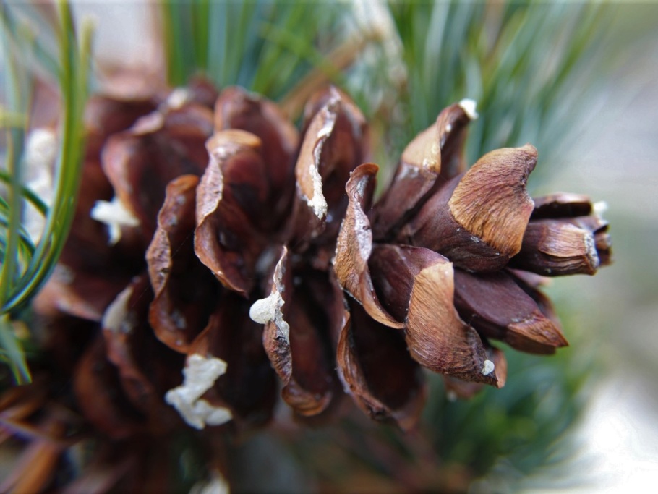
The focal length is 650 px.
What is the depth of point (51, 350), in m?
0.083
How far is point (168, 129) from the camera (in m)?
0.081
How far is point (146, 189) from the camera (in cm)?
7.9
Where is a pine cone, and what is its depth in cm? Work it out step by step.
Pixel: (298, 264)
Opposite edges: (53, 277), (609, 250)
Span in pixels = √((609 - 53)² + (277 - 250)²) = 557 px
Actual span ≈ 6.2 cm
Depth = focal length · actual span / span in pixels = 650 · 6.2 / 557 = 7.2 cm
